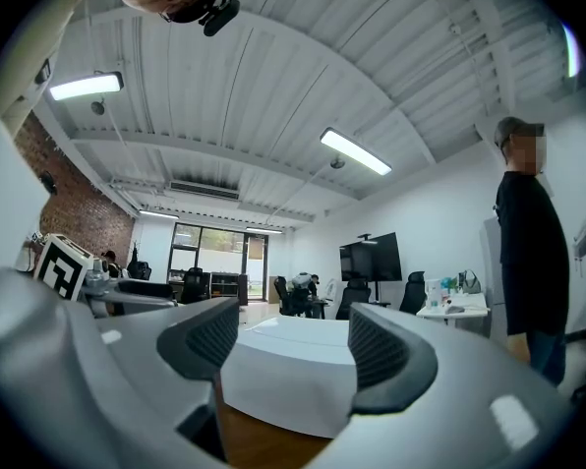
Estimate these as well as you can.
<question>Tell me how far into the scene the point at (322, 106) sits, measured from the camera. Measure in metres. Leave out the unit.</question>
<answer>1.380</answer>
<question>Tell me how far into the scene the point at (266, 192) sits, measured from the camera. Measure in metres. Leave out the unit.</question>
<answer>2.947</answer>
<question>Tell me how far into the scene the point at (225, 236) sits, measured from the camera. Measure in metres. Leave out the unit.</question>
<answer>3.929</answer>
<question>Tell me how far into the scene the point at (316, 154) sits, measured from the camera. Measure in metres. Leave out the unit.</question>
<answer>2.104</answer>
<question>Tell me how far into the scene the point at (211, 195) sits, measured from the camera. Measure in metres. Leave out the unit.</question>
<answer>2.728</answer>
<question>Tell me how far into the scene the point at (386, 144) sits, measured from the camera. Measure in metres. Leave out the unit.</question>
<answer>1.733</answer>
